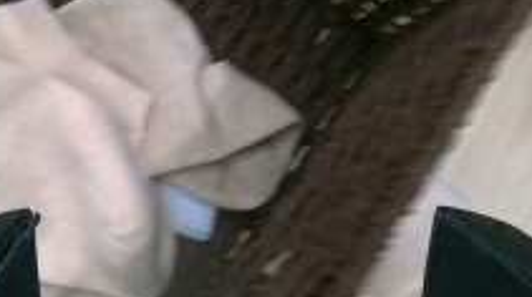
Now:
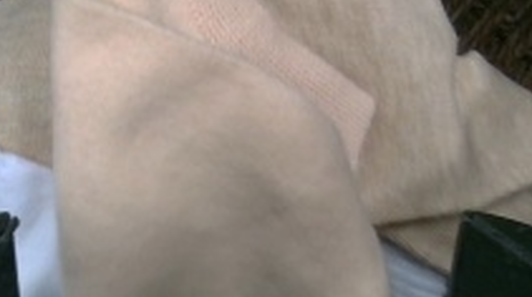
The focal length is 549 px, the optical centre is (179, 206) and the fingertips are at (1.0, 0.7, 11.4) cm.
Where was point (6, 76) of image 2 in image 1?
out of view
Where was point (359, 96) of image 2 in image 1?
[139, 93]
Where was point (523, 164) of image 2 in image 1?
[248, 131]
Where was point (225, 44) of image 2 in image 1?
[49, 66]
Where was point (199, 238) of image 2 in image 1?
[36, 182]
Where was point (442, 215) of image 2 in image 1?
[198, 164]
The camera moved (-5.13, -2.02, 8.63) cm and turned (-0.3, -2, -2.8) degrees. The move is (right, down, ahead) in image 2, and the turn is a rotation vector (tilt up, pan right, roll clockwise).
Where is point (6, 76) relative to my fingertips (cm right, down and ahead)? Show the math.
Match in image 1: out of view, so can't triangulate
Depth ≈ 12.9 cm
Right of the camera = (x - centre x) × depth / focal length = (6 - 179) × 12.9 / 549 = -4.1 cm
Down from the camera = (y - centre y) × depth / focal length = (76 - 206) × 12.9 / 549 = -3.1 cm
Offset = (right, down, depth) - fingertips = (-4.1, -3.1, 12.9) - (1.0, 0.7, 11.4) = (-5.1, -3.8, 1.5) cm
If I closed now, would that point be between the fingertips? no
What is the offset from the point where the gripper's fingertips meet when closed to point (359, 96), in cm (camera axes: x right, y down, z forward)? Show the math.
Match in image 1: (139, 93)
Lens distortion: small
With the camera's turn undone = (139, 93) rotated by (0.3, 2, 2.8) degrees = (164, 89)
Parallax in x = 164 - 359 = -195 px
Pixels from centre = 164 - 179 = -15 px
Depth = (focal length × move right - pixels from centre × move ahead) / parallax = (549 × (-5.13) - (-15) × 8.63) / (-195) = (-2816.37 - (-129.45)) / (-195) = -2686.92 / (-195) = 13.8 cm
Right of the camera = (x - centre x) × depth / focal length = (359 - 179) × 13.8 / 549 = 4.5 cm
Down from the camera = (y - centre y) × depth / focal length = (96 - 206) × 13.8 / 549 = -2.8 cm
Offset = (right, down, depth) - fingertips = (4.5, -2.8, 13.8) - (1.0, 0.7, 11.4) = (3.5, -3.5, 2.4) cm
If I closed now, would that point be between the fingertips? no
